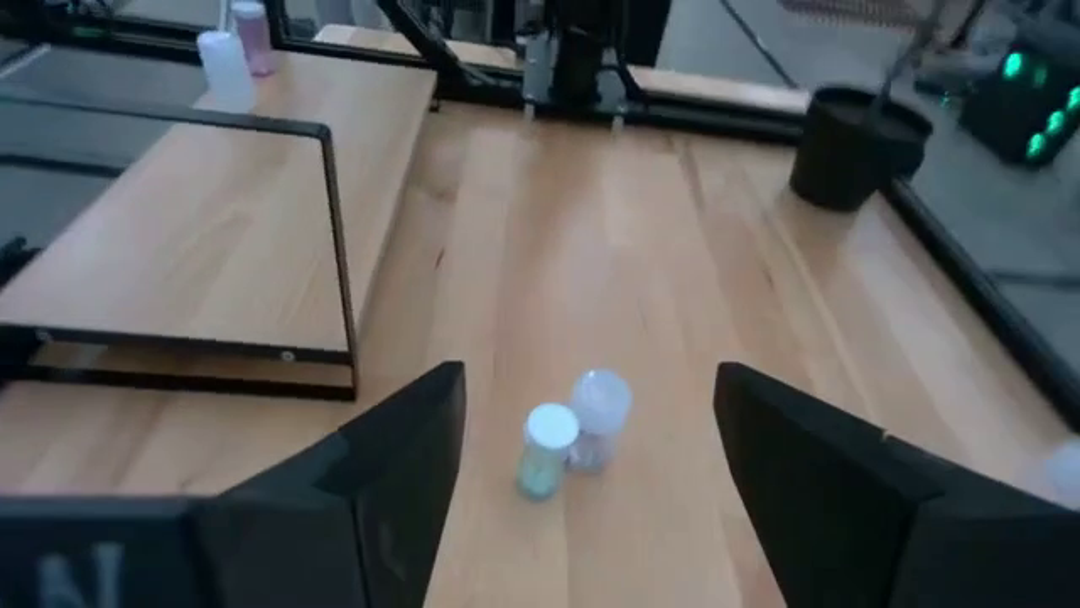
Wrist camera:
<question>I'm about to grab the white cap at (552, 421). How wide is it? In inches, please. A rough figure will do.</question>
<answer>It measures about 1 inch.</answer>
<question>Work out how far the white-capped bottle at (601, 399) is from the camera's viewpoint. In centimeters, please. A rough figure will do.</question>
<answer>Approximately 29 centimeters.</answer>
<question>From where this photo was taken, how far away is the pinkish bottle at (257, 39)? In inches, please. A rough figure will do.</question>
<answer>Its depth is about 21 inches.</answer>
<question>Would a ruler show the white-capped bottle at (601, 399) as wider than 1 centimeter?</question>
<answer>yep</answer>
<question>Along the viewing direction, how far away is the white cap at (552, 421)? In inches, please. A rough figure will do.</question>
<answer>Depth: 11 inches.</answer>
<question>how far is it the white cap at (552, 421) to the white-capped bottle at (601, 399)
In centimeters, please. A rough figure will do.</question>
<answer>3 centimeters or so.</answer>
